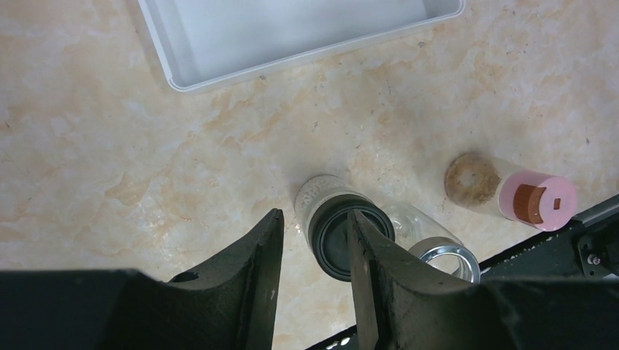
I need to center on the tray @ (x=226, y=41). Shift left or right?
=> left
The black cap: nearer than 10 cm to the end effector's fingertips? True or false?
=> True.
So how far away from us is the tray in this picture in centimeters? Just the number.
=> 29.0
